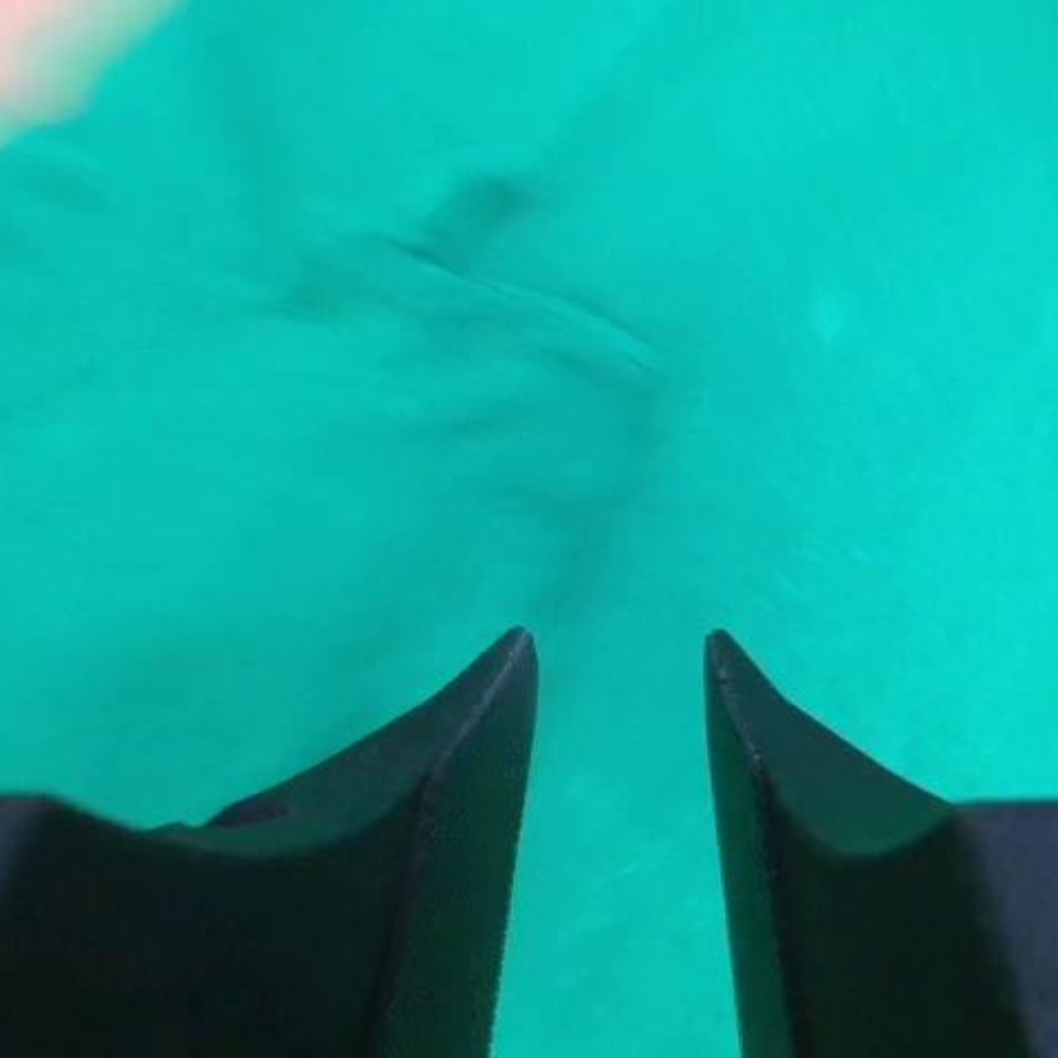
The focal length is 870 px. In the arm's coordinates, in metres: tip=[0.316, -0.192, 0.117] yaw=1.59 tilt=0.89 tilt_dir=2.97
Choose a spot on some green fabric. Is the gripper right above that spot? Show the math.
Green fabric: pixel (898, 340)
Where the gripper would land: (553, 605)
Error right in the image ≈ 0.105 m
Error up in the image ≈ 0.078 m
Image right, in the arm's axes = (cos(yaw), sin(yaw)) = (cos(1.59), sin(1.59)) = (-0.019, 1.000)
Image up, in the arm's axes = (-sin(yaw), cos(yaw)) = (-1.000, -0.019)
Move = error right · image right + error up · image up = 0.105 · (-0.019, 1.000) + 0.078 · (-1.000, -0.019) = (-0.080, 0.104) m
New position = tip + move = (0.316, -0.192) + (-0.080, 0.104) = (0.236, -0.088) m
Distance to move = √((-0.080)² + 0.104²) = 0.131 m
Lined up (within 0.02 m)? 0.131 ≥ 0.02, so no
